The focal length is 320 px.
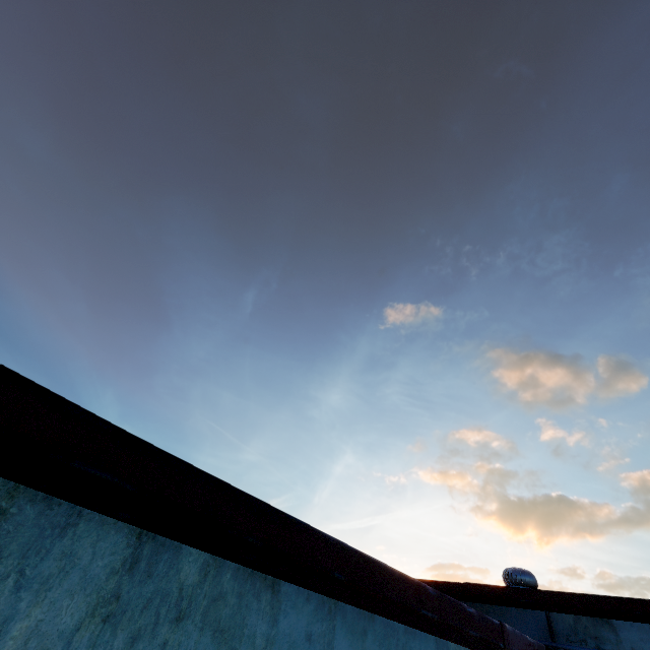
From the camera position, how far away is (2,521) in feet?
3.34

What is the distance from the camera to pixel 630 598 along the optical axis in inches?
183

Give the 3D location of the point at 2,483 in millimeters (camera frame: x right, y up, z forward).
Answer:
(-1036, -511, 1044)

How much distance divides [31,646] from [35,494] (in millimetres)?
424

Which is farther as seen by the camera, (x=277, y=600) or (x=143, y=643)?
(x=277, y=600)

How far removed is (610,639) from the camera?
4.59m

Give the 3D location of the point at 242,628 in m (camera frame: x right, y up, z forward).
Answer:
(-0.37, -1.34, 1.44)

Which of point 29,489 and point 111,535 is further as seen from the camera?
point 111,535

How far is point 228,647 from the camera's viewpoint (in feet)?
4.50

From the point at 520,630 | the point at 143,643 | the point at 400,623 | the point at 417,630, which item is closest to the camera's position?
the point at 143,643

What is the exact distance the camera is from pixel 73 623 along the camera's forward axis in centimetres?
106

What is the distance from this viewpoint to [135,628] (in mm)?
1168

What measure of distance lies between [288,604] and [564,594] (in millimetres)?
5929

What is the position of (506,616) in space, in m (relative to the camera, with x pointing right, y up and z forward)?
(3.02, -4.86, 5.41)

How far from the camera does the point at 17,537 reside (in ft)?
3.37

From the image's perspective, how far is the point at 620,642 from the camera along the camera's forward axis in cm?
453

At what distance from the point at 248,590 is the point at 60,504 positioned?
0.92 metres

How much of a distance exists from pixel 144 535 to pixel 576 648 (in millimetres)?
6659

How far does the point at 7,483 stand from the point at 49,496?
13 cm

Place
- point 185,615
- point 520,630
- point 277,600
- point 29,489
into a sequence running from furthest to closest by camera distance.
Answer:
point 520,630
point 277,600
point 185,615
point 29,489

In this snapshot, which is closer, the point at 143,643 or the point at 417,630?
the point at 143,643

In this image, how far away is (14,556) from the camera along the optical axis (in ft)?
3.32

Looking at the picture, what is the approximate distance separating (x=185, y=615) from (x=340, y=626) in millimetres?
1007
